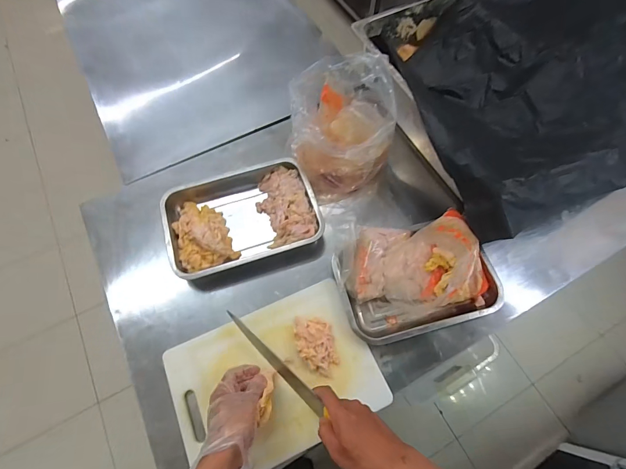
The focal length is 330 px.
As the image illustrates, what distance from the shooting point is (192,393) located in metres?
0.577

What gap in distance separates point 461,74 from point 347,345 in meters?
0.698

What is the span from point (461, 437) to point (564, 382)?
0.503 m

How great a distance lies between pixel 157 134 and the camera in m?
0.813

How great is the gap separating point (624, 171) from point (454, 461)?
117.5cm

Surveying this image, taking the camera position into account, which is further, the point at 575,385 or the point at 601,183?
the point at 575,385

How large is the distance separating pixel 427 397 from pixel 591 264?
0.862 m

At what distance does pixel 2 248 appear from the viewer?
61.43 inches

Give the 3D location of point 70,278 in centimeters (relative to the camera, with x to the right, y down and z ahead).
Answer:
(-114.1, 20.7, 154.1)

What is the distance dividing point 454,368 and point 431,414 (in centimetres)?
31.0

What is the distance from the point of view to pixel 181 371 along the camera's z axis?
0.591 meters

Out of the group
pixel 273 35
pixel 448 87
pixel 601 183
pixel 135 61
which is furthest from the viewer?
pixel 273 35

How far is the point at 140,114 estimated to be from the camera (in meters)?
0.853

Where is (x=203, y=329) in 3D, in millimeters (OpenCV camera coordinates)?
(-210, 183, 627)

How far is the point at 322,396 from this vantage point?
0.503 metres

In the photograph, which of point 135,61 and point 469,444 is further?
point 469,444

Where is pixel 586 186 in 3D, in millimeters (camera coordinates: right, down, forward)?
(520, -91, 622)

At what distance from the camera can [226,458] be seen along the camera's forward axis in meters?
0.436

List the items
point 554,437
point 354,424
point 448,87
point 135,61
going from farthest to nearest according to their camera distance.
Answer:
1. point 554,437
2. point 135,61
3. point 448,87
4. point 354,424

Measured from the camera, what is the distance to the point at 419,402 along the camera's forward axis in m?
1.303

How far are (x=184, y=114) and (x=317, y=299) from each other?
607 mm

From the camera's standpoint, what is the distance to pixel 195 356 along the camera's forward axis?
600 millimetres

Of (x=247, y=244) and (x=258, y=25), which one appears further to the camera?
(x=258, y=25)
